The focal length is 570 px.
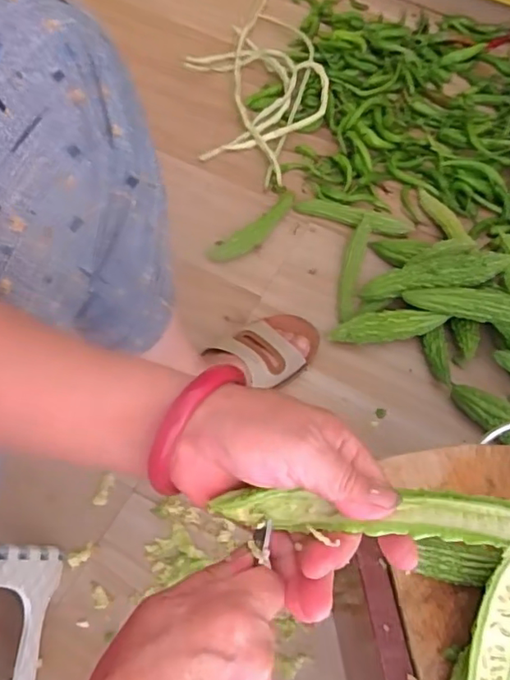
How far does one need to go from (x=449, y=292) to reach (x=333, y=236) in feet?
0.670

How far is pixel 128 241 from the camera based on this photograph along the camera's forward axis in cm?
44.1

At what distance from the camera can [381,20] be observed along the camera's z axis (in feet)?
3.419

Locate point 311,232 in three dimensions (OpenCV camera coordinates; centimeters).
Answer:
(8.4, -15.7, 84.1)

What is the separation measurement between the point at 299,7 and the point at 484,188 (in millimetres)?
523

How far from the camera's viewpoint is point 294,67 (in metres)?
0.950

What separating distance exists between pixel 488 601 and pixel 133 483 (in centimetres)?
42.5

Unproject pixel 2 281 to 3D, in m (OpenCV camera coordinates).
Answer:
(-0.155, -0.036, 0.366)

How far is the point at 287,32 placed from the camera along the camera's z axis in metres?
1.029

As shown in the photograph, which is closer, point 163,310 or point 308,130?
point 163,310

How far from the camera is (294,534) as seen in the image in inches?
11.21

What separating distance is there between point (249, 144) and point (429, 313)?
409 mm

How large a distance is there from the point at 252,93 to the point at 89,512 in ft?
2.333

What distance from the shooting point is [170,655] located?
22.9cm

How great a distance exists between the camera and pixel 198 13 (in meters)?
1.073

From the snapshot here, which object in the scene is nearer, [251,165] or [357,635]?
[357,635]

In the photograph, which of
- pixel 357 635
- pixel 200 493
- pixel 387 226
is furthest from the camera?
pixel 387 226

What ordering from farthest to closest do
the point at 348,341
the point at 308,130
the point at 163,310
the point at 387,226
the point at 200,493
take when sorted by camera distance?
the point at 308,130, the point at 387,226, the point at 348,341, the point at 163,310, the point at 200,493

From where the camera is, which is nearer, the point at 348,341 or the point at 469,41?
the point at 348,341

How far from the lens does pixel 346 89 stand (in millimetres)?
950

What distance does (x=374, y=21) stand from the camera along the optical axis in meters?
1.042

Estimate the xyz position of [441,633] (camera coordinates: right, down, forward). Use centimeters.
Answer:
(12.7, 20.1, 37.2)

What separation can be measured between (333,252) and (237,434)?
1.936 ft
